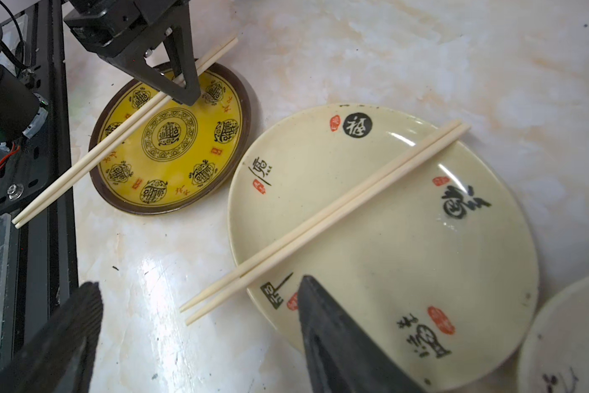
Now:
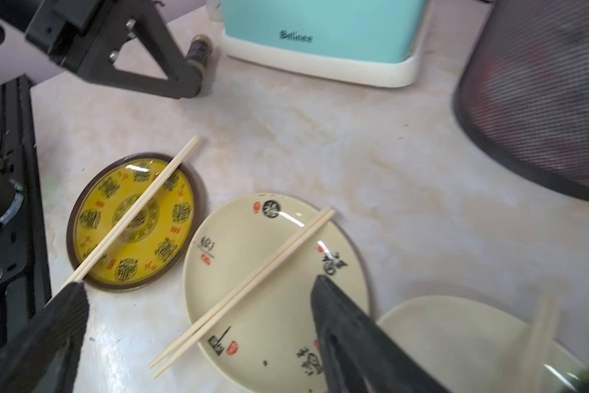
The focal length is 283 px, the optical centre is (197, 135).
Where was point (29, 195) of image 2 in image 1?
[55, 111]
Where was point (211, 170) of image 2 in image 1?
[268, 81]
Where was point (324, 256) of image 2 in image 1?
[447, 190]
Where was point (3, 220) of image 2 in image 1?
[26, 134]
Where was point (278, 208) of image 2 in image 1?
[368, 123]
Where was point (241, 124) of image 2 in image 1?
[311, 23]
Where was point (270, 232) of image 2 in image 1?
[357, 154]
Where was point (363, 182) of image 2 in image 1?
[512, 91]
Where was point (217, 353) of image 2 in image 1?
[273, 305]
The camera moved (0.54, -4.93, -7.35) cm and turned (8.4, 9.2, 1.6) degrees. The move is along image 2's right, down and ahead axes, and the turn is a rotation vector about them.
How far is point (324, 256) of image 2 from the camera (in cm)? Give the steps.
Match in image 1: (447, 190)
Lens distortion: small, but non-square pixels can throw off triangulation
Depth by eye ≈ 25.9 cm
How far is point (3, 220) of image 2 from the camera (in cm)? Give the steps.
Match in image 1: (26, 134)
Lens distortion: small
With the camera's turn undone = (26, 134) rotated by (-8.4, -9.2, -1.6) degrees = (-46, 184)
Parallax in x = -46 − 3 = -49 px
Pixels from centre = -46 − 197 = -243 px
Depth = (focal length × move right − pixels from centre × move ahead) ÷ parallax = (283 × 0.54 − (-243) × (-7.35)) ÷ (-49) = (152.82 − 1786.05) ÷ (-49) = -1633.23 ÷ (-49) = 33.3 cm
